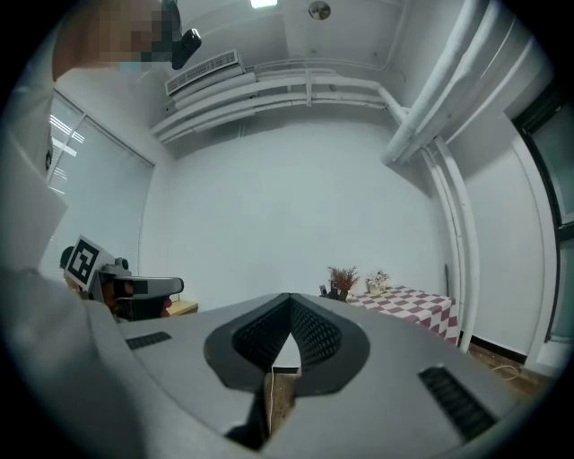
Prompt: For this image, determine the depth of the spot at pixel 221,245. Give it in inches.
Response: Looks like 48.1 in.

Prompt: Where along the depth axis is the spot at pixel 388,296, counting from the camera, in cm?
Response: 79.8 cm.

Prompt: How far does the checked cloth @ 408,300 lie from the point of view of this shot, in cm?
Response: The camera is 63.0 cm from the checked cloth @ 408,300.

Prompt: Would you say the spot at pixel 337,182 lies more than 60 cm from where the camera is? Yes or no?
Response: yes

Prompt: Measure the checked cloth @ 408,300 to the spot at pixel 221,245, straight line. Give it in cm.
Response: About 154.6 cm.

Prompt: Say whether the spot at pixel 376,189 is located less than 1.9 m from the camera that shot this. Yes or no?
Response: yes

